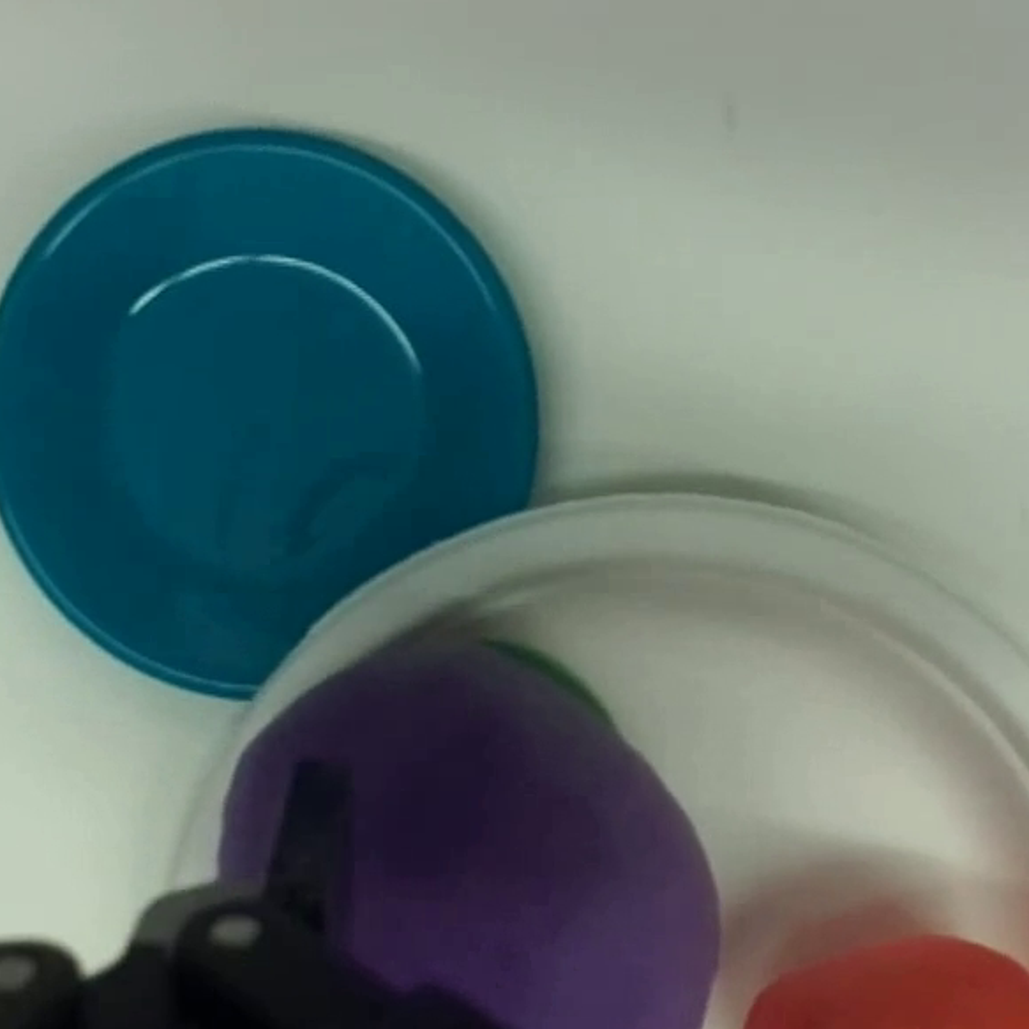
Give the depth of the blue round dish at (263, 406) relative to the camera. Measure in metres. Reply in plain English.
The blue round dish at (263, 406) is at a depth of 0.234 metres.
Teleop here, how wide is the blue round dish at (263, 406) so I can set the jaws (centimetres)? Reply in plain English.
The width of the blue round dish at (263, 406) is 9.9 centimetres.
